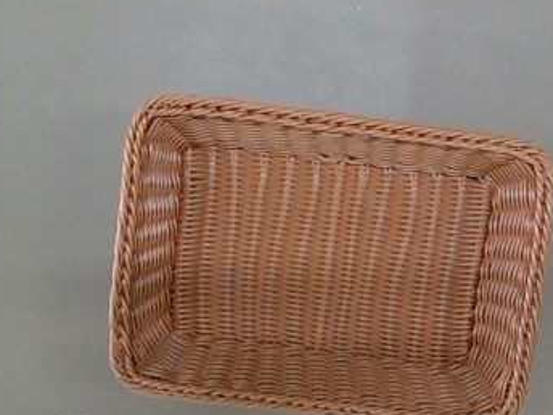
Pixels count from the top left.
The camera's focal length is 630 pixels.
Length of the brown wicker basket (longest side)? [inches] Digits only.
13.4
How much is the width of the brown wicker basket? [inches] Digits only.
9.5
the depth at the brown wicker basket? [inches] Digits only.
22.0
